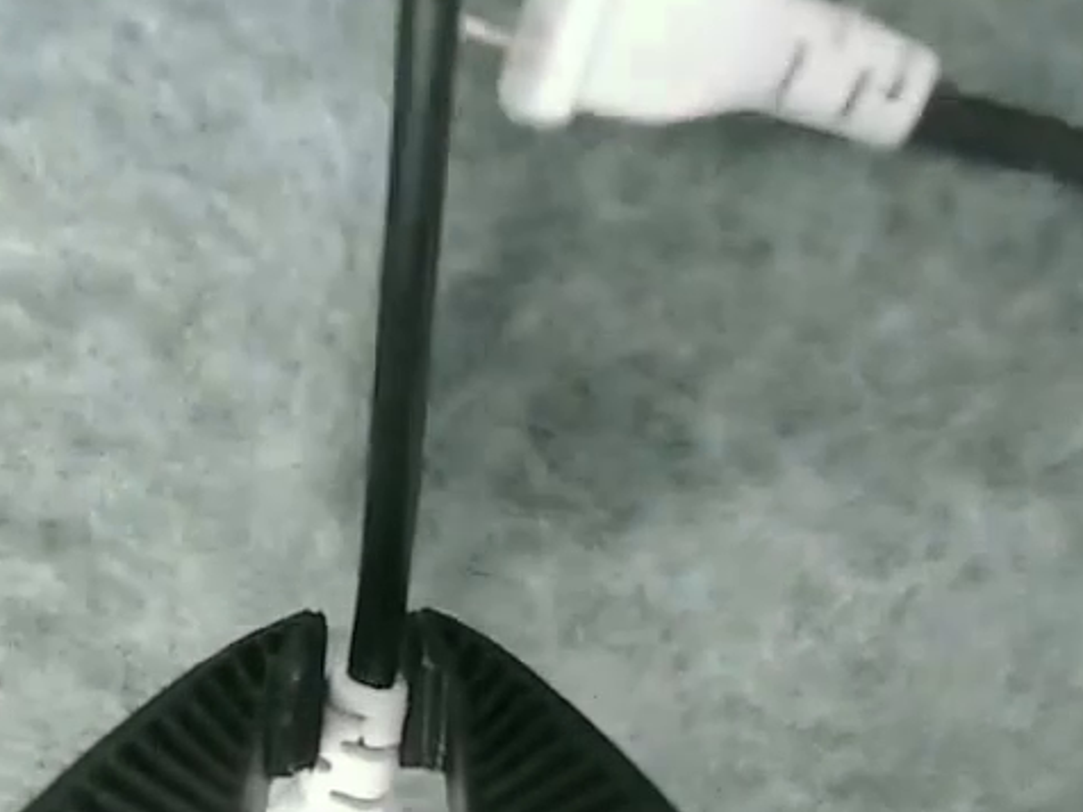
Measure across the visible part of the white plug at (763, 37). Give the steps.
Physical span ≈ 4.1 cm
Edge pixels: (520, 22), (924, 47)
Span in pixels = sqrt((924 - 520)^2 + (47 - 22)^2) = 405 px
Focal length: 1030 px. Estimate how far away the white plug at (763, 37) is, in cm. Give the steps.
Distance from the camera = focal length * physical span / span in pixels = 1030 * 4.1 / 405 = 10.4 cm
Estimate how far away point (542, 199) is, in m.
0.12
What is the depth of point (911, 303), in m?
0.12
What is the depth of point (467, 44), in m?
0.11
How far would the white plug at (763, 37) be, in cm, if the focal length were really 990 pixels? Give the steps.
Distance from the camera = focal length * physical span / span in pixels = 990 * 4.1 / 405 = 10.0 cm
